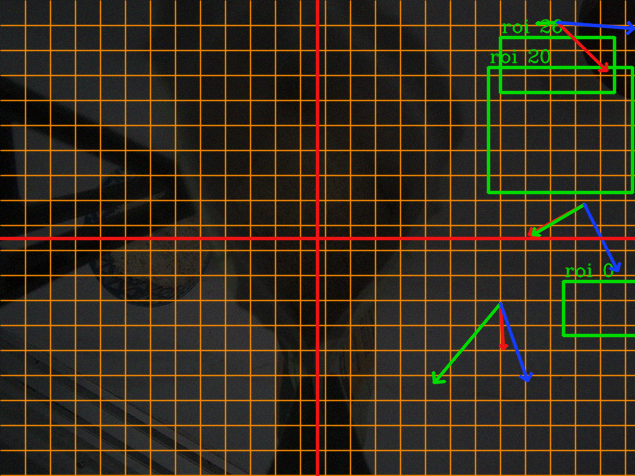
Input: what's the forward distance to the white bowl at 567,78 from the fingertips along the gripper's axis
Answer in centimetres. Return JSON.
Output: {"result_cm": 20.2}
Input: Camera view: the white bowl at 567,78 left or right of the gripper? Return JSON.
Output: {"result": "right"}
